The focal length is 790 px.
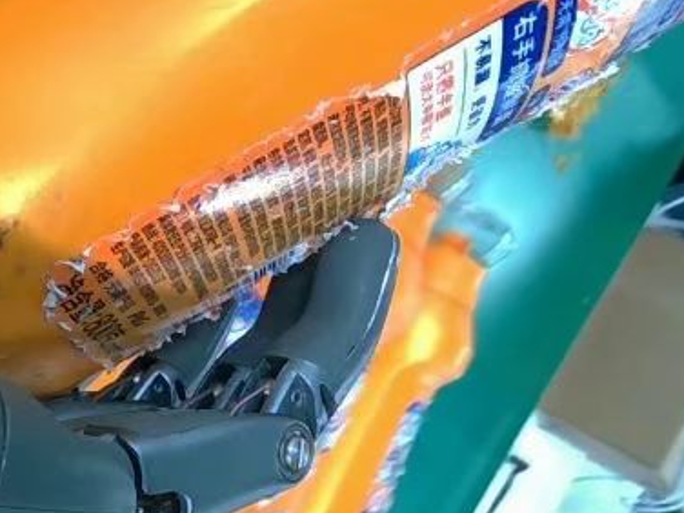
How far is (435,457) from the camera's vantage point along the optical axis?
2.120 ft

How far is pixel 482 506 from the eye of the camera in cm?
74.8

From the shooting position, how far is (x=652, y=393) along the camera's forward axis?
745 mm

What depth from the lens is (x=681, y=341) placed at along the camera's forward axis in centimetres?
74.9

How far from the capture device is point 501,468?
751 mm

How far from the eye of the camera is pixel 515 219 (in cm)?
59.4

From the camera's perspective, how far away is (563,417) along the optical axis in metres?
0.77

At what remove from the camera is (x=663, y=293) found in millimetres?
767
